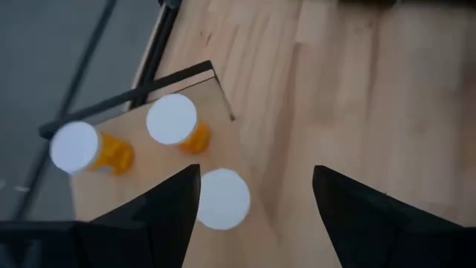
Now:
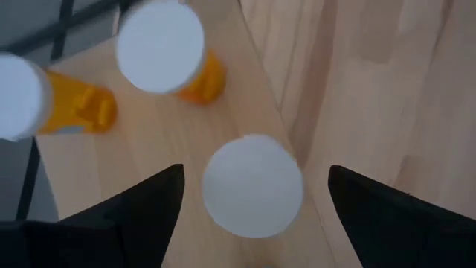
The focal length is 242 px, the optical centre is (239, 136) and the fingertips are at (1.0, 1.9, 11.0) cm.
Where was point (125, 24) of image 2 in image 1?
[154, 103]
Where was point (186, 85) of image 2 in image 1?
[186, 140]
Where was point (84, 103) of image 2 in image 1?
[113, 153]
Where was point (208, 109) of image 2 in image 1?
[198, 157]
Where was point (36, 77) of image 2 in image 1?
[95, 135]
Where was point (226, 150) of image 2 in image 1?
[207, 177]
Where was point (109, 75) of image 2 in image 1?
[133, 134]
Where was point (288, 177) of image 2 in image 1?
[241, 191]
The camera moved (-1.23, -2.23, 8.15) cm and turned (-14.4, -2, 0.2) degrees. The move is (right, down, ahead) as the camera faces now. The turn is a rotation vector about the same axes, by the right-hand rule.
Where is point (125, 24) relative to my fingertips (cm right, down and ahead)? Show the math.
In image 1: (154, 103)
Lens distortion: small
With the camera's turn undone = (154, 103) rotated by (14.4, 2, -0.2) degrees = (158, 39)
Parallax in x = 158 - 125 = 33 px
Pixels from centre = 158 - 239 = -81 px
Depth = (focal length × move right - pixels from centre × move ahead) / parallax = (242 × (-1.23) - (-81) × 8.15) / 33 = (-297.66 - (-660.15)) / 33 = 362.49 / 33 = 11.0 cm
Right of the camera = (x - centre x) × depth / focal length = (125 - 239) × 11.0 / 242 = -5.2 cm
Down from the camera = (y - centre y) × depth / focal length = (24 - 136) × 11.0 / 242 = -5.1 cm
Offset = (right, down, depth) - fingertips = (-5.2, -5.1, 11.0) - (1.0, 1.9, 11.0) = (-6.2, -7.0, 0.0) cm
Between the fingers? no
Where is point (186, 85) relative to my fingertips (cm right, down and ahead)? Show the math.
In image 1: (186, 140)
Lens distortion: small
With the camera's turn undone = (186, 140) rotated by (14.4, 2, -0.2) degrees = (193, 78)
Parallax in x = 193 - 186 = 7 px, too small to triangulate
Estimated depth ≈ 11.4 cm
Right of the camera = (x - centre x) × depth / focal length = (186 - 239) × 11.4 / 242 = -2.5 cm
Down from the camera = (y - centre y) × depth / focal length = (85 - 136) × 11.4 / 242 = -2.4 cm
Offset = (right, down, depth) - fingertips = (-2.5, -2.4, 11.4) - (1.0, 1.9, 11.0) = (-3.5, -4.3, 0.4) cm
Between the fingers? no
